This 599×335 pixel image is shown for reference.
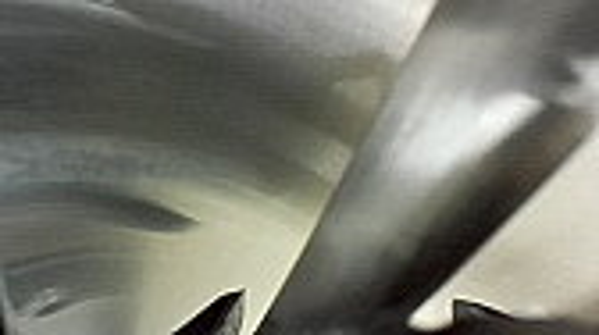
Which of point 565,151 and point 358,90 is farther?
point 565,151

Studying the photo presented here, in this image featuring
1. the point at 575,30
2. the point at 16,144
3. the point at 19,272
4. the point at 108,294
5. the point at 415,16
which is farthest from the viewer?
the point at 108,294

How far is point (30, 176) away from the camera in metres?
0.130

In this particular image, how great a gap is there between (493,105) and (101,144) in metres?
0.167

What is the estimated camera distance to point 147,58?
0.100m

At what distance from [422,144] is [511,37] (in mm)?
58

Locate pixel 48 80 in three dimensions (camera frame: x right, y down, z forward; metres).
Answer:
(-0.081, -0.028, 0.103)

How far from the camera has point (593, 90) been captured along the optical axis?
0.147 metres

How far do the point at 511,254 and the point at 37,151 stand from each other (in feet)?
2.653

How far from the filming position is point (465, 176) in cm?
16.0

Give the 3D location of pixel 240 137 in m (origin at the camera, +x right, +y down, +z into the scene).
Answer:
(-0.023, -0.012, 0.126)

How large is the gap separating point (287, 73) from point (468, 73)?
79mm

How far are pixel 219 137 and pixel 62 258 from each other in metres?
0.119

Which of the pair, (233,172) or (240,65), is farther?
(233,172)

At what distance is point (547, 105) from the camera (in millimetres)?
151

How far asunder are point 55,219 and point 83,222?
0.039 ft

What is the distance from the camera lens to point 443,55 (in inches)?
4.48

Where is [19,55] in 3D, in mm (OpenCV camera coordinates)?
(-83, -33, 95)

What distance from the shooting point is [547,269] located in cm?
71.8

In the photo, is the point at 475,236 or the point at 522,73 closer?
the point at 522,73

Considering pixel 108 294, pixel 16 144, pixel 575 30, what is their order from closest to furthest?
pixel 16 144 < pixel 575 30 < pixel 108 294

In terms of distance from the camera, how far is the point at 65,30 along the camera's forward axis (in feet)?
0.302

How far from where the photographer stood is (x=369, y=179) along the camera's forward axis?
14.1 cm
